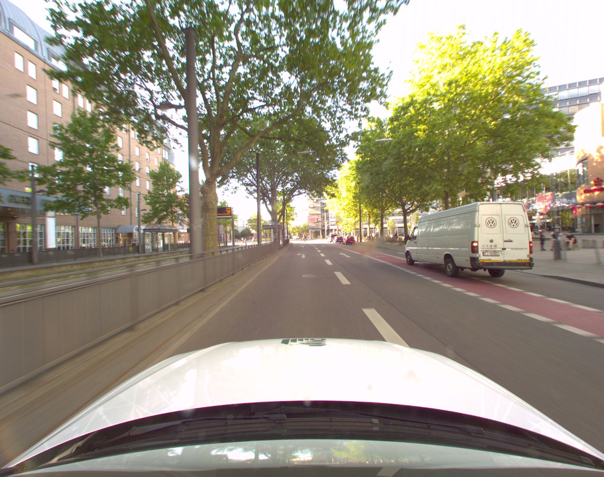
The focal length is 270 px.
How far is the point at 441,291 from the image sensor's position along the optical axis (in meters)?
7.58

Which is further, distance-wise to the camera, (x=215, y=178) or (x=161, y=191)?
(x=161, y=191)

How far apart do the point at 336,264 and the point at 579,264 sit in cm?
1026

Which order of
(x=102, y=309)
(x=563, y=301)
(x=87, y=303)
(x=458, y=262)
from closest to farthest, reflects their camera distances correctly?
(x=87, y=303)
(x=102, y=309)
(x=563, y=301)
(x=458, y=262)

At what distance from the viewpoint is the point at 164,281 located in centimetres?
480

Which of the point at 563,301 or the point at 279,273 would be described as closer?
the point at 563,301

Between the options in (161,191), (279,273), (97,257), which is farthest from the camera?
(161,191)

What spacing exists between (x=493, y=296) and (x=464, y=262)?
258 centimetres

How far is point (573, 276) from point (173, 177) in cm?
3612

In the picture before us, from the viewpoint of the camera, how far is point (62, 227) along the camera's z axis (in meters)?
33.7

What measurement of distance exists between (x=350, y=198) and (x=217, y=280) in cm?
5043

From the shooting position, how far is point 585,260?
1264 centimetres

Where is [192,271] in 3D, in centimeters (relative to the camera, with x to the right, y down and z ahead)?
(-242, 72, 601)

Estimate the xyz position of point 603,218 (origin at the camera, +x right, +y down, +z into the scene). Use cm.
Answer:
(3793, -250, 3462)

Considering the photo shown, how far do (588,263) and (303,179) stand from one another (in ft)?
91.1

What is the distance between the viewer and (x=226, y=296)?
6.73 meters

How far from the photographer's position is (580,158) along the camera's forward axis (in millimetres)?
35016

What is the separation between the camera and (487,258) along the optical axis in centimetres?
831

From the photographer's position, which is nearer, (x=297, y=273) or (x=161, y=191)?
(x=297, y=273)

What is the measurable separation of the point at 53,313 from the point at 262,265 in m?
11.5

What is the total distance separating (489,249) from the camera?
8383mm

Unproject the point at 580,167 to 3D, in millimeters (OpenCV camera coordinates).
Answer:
(36094, -9066, 35569)

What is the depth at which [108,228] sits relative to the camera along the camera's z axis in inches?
1638
